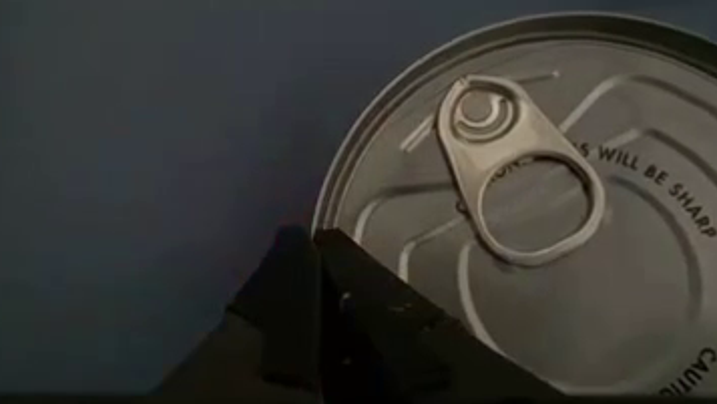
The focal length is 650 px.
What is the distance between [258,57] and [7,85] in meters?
0.052

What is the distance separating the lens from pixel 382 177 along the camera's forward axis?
0.128 m

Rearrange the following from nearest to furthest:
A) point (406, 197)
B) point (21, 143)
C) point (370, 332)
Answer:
point (370, 332)
point (21, 143)
point (406, 197)

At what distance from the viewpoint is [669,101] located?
0.142 metres

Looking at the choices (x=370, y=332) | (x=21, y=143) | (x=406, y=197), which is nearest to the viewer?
(x=370, y=332)

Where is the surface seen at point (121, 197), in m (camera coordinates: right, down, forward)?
(-0.044, -0.001, 0.117)

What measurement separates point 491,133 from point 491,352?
6.9cm

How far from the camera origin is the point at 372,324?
7.5 centimetres

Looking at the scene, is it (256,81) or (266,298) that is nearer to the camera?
(266,298)

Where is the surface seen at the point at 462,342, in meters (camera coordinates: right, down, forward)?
(0.011, 0.015, 0.072)

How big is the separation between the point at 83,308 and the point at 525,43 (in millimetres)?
99

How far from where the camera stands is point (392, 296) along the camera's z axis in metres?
0.083

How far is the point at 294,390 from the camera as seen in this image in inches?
2.37

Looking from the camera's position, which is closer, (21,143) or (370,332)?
(370,332)

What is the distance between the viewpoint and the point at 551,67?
13.7 cm

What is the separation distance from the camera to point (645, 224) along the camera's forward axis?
14.1 centimetres

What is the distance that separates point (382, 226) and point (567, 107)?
0.046m

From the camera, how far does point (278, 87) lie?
0.456 ft

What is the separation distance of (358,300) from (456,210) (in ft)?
0.180

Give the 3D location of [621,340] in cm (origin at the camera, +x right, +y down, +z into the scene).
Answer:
(5.0, 2.6, 13.6)

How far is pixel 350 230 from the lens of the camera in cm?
12.4

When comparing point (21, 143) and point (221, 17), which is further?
point (221, 17)

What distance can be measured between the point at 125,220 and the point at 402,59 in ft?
0.255
